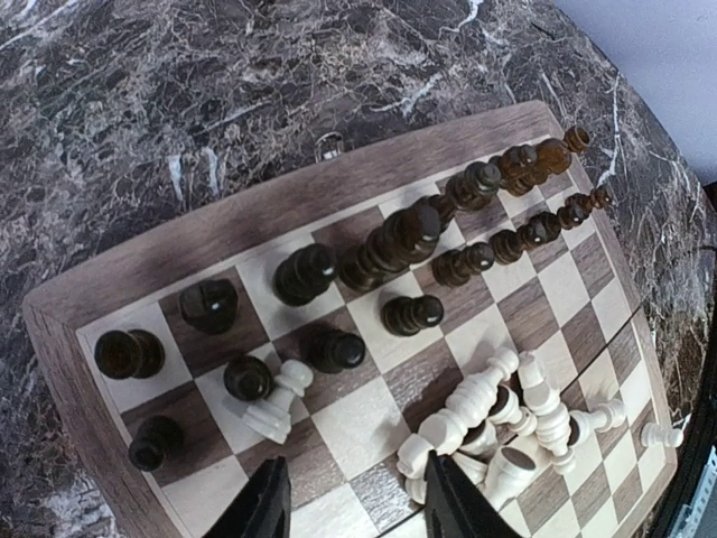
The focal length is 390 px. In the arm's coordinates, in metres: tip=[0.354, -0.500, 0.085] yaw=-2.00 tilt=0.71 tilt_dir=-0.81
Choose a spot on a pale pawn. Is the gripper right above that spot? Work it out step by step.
Pale pawn: at (267, 417)
Spot straight below the gripper: (324, 445)
Gap right in the picture ≈ -0.021 m
Gap up in the picture ≈ 0.013 m
Picture right, in the arm's axes = (cos(yaw), sin(yaw)) = (cos(-2.00), sin(-2.00)) = (-0.416, -0.909)
Picture up, in the arm's axes = (-sin(yaw), cos(yaw)) = (0.909, -0.416)
Move = gap right × picture right + gap up × picture up = -0.021 × (-0.416, -0.909) + 0.013 × (0.909, -0.416) = (0.021, 0.014) m
New position = tip + move = (0.354, -0.500) + (0.021, 0.014) = (0.375, -0.486) m
Length of the move = √(0.021² + 0.014²) = 0.025 m
Lined up (within 0.02 m)? 0.025 ≥ 0.02, so no
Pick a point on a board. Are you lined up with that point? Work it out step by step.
Board: at (564, 303)
Spot straight below the gripper: (324, 445)
Gap right in the picture ≈ 0.122 m
Gap up in the picture ≈ 0.055 m
Picture right, in the arm's axes = (cos(yaw), sin(yaw)) = (cos(-2.00), sin(-2.00)) = (-0.416, -0.909)
Picture up, in the arm's axes = (-sin(yaw), cos(yaw)) = (0.909, -0.416)
Move = gap right × picture right + gap up × picture up = 0.122 × (-0.416, -0.909) + 0.055 × (0.909, -0.416) = (-0.001, -0.134) m
New position = tip + move = (0.354, -0.500) + (-0.001, -0.134) = (0.353, -0.634) m
Length of the move = √((-0.001)² + (-0.134)²) = 0.134 m
Lined up (within 0.02 m)? 0.134 ≥ 0.02, so no
